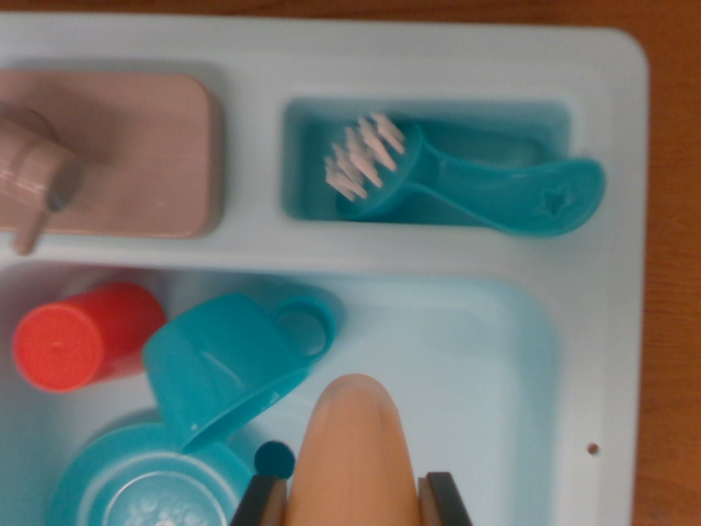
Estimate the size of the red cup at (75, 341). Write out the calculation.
Real size ≈ 6.1 cm
Edge pixels: (14, 358), (165, 317)
Apparent size = √((165 - 14)² + (358 - 317)²) = 156 px
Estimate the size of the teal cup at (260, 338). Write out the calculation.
Real size ≈ 7.3 cm
Edge pixels: (158, 404), (320, 301)
Apparent size = √((320 - 158)² + (404 - 301)²) = 192 px
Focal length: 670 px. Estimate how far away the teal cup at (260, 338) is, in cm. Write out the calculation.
Distance = focal length · real size / apparent size = 670 · 7.3 / 192 = 25.5 cm
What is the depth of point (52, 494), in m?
0.285
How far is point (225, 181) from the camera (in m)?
0.217
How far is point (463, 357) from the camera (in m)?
0.277
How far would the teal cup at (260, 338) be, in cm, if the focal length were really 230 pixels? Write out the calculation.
Distance = focal length · real size / apparent size = 230 · 7.3 / 192 = 8.7 cm
